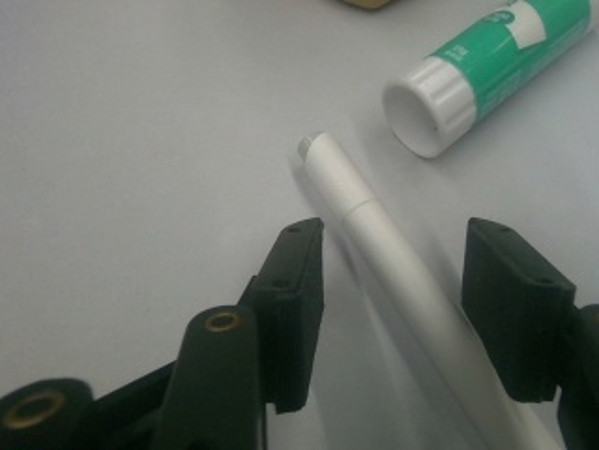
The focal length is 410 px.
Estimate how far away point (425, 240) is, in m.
0.12
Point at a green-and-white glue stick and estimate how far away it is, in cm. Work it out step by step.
Pixel: (438, 98)
Edges: (473, 25), (521, 83)
Span in the image = √((521 − 473)² + (83 − 25)²) = 75 px
Actual span ≈ 2.2 cm
Distance from the camera = focal length × actual span ÷ span in the image = 410 × 2.2 ÷ 75 = 12.0 cm
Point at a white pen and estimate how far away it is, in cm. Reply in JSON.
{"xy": [510, 426], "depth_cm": 7.9}
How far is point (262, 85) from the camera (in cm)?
14.0
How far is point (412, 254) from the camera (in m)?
0.11
